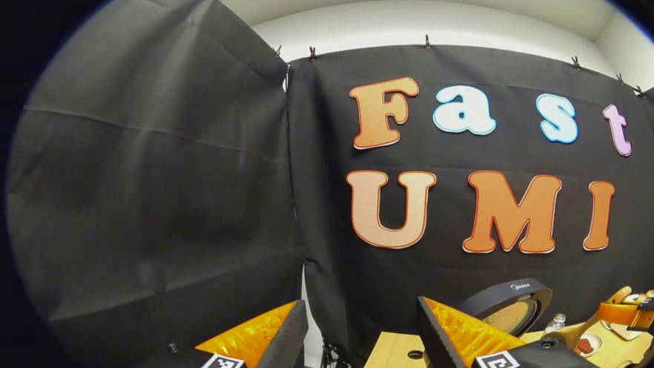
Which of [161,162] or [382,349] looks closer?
[161,162]

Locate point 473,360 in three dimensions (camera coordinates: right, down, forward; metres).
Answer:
(0.056, 0.079, 0.054)

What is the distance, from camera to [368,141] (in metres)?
0.873

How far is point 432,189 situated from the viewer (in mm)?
751

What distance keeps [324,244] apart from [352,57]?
37.44 inches

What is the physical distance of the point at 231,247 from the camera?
0.607 metres

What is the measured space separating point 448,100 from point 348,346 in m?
1.360

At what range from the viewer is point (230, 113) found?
681mm

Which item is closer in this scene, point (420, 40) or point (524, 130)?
point (524, 130)

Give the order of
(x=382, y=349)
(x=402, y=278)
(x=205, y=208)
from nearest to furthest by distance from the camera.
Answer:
(x=205, y=208) < (x=382, y=349) < (x=402, y=278)

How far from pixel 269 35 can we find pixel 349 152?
109.3 cm

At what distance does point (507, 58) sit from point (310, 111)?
3.071 ft

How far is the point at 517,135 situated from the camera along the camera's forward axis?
0.632m

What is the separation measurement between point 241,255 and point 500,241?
83.8cm

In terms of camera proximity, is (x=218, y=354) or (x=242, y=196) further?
(x=242, y=196)

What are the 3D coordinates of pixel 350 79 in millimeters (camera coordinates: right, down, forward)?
(88, -514, 935)

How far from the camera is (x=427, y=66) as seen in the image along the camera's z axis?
2.647ft

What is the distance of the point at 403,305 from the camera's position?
760 millimetres

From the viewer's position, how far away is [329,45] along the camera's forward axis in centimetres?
101.8

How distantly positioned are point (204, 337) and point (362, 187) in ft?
2.486

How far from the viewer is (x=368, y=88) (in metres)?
0.894

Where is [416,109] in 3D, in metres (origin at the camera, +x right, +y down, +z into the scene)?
(0.326, -0.325, 0.809)

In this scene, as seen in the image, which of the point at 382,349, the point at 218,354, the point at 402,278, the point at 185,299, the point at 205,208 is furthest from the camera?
the point at 402,278
